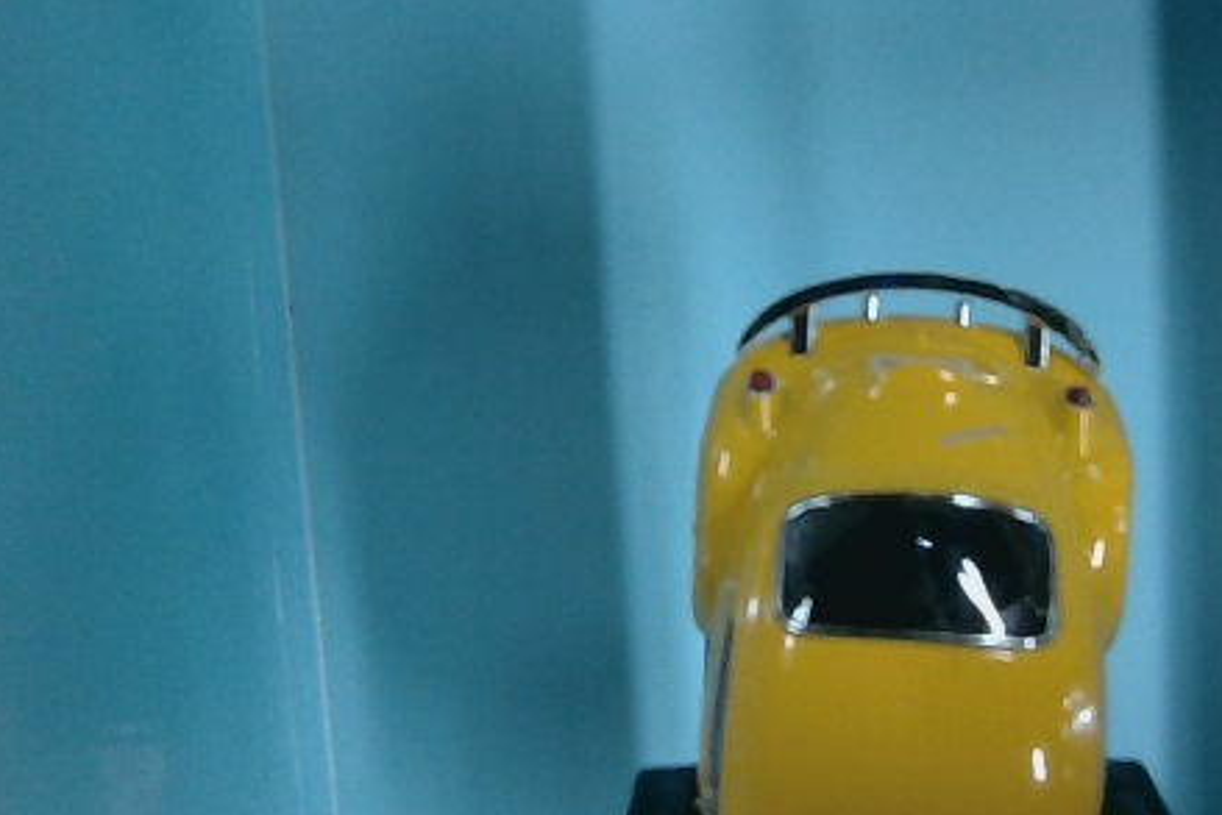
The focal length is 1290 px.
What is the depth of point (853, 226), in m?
0.227
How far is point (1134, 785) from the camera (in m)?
0.147
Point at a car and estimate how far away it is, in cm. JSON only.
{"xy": [911, 560], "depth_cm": 12.6}
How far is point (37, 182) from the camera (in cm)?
18.1
